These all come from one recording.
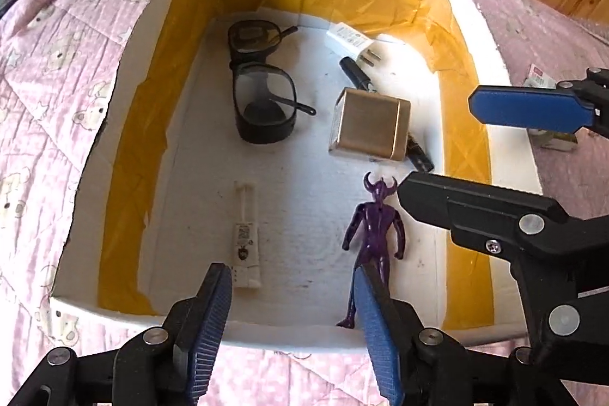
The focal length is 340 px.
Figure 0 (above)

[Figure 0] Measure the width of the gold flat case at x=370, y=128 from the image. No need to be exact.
I'd estimate 55 mm.
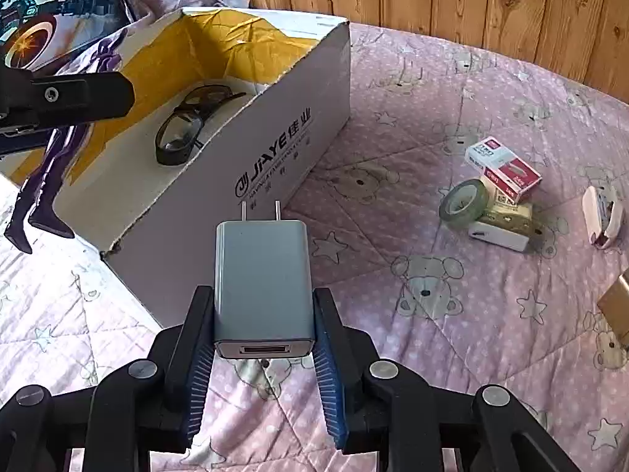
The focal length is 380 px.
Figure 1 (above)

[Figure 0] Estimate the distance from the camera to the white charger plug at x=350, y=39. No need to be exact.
I'd say 305 mm.
